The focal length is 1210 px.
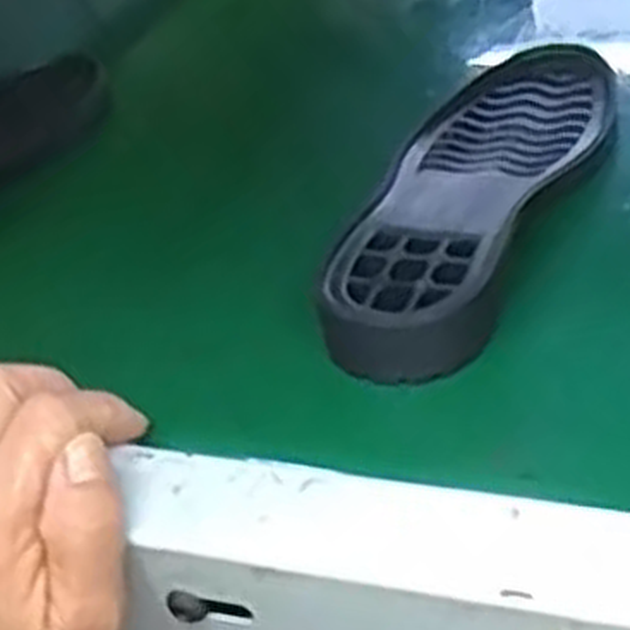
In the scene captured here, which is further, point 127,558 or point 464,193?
point 464,193

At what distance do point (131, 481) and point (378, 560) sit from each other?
0.292 ft

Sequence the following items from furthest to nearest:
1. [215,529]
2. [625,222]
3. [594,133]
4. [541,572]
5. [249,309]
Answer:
[249,309]
[594,133]
[625,222]
[215,529]
[541,572]

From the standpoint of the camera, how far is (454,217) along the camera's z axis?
1.520ft

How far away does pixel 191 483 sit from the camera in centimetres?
39.0

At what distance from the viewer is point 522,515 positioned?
35.3cm

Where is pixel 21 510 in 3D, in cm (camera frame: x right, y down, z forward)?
(-8.5, 5.7, 36.9)

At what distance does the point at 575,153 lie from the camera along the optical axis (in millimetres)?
513

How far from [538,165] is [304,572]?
225 millimetres

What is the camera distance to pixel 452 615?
34.4 centimetres

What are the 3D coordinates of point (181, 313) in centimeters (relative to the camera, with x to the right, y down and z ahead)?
(-17.5, -0.3, 163.1)

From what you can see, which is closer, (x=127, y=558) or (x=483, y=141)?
(x=127, y=558)

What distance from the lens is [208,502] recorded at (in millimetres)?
383

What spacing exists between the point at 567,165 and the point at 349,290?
0.424 feet

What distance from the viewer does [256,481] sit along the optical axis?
1.263ft

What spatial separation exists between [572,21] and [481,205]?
599 millimetres

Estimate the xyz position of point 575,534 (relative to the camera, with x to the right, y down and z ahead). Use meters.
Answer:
(0.074, 0.063, 0.342)

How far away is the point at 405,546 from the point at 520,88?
0.279m

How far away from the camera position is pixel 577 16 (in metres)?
1.021

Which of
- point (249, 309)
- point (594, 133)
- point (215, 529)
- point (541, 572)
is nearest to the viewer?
point (541, 572)

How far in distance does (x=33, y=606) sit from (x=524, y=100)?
1.043 ft

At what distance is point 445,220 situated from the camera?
18.12 inches

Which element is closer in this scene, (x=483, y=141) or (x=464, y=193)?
(x=464, y=193)
